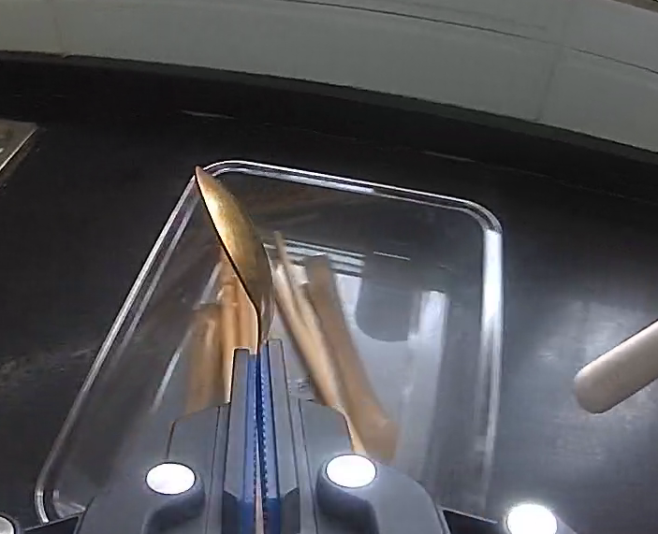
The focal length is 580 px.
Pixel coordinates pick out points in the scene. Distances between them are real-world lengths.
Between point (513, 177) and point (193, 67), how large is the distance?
299mm

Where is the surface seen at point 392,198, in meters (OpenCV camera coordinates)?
(0.044, -0.046, 0.388)

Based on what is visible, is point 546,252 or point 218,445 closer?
point 218,445

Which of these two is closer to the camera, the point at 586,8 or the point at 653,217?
the point at 586,8

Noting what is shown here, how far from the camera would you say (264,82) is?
478 mm

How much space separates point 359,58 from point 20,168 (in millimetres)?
311

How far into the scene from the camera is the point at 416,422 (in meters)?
0.329

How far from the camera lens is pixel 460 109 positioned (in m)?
0.464

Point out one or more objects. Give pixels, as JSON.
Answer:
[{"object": "gold spoon", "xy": [240, 254]}, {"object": "clear tray", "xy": [490, 324]}]

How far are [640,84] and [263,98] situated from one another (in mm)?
325

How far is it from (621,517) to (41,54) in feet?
2.064

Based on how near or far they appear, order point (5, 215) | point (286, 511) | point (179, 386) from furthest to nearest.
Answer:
point (5, 215) → point (179, 386) → point (286, 511)

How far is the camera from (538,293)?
0.397 m

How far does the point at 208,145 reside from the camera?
1.572 feet

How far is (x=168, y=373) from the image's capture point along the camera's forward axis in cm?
33.6

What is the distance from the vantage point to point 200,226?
38.0 cm

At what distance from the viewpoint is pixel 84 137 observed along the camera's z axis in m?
0.479

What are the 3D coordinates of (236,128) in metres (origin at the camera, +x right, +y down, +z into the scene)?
(-0.081, -0.123, 0.495)
